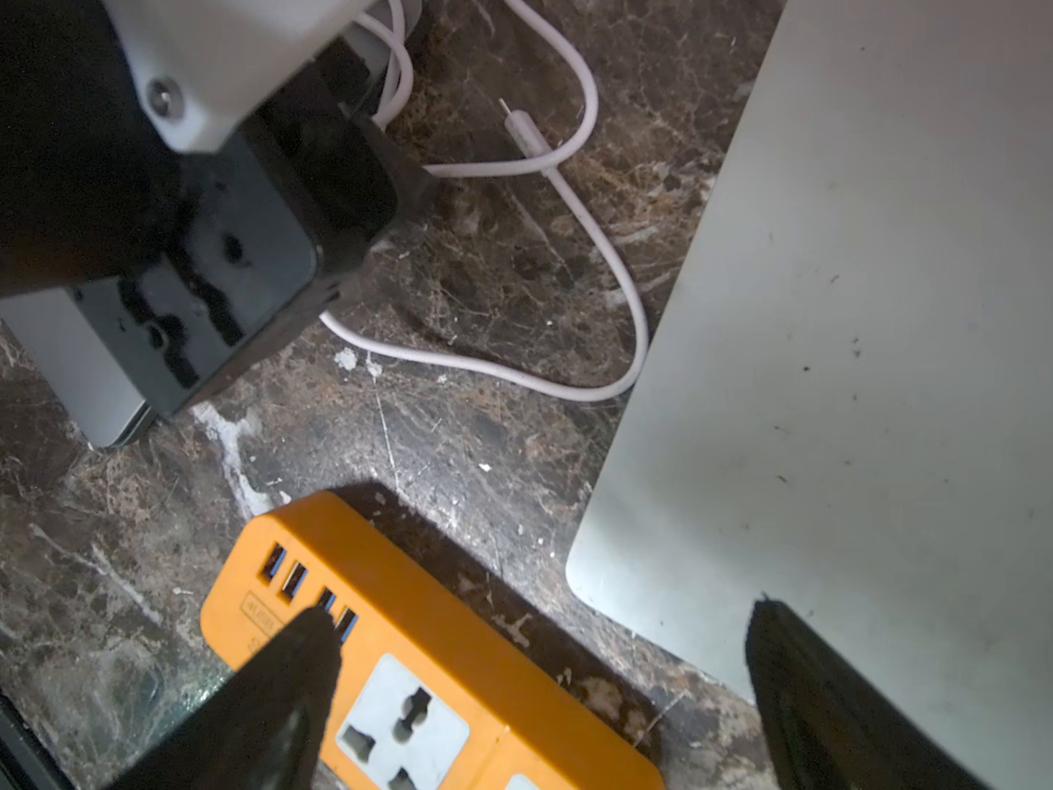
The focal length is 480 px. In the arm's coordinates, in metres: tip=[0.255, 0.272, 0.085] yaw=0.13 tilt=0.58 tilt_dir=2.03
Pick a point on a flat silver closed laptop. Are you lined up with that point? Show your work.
Flat silver closed laptop: at (974, 301)
Where the gripper would land: (583, 542)
Offset right in the picture: about 0.108 m
Offset up in the picture: about 0.069 m
Picture right, in the arm's axes = (cos(yaw), sin(yaw)) = (cos(0.13), sin(0.13)) = (0.992, 0.130)
Picture up, in the arm's axes = (-sin(yaw), cos(yaw)) = (-0.130, 0.992)
Move = offset right * picture right + offset up * picture up = 0.108 * (0.992, 0.130) + 0.069 * (-0.130, 0.992) = (0.098, 0.082) m
Target = tip + move = (0.255, 0.272) + (0.098, 0.082) = (0.353, 0.354) m
Length of the move = sqrt(0.098^2 + 0.082^2) = 0.128 m
Lined up (within 0.02 m)? 0.128 >= 0.02, so no
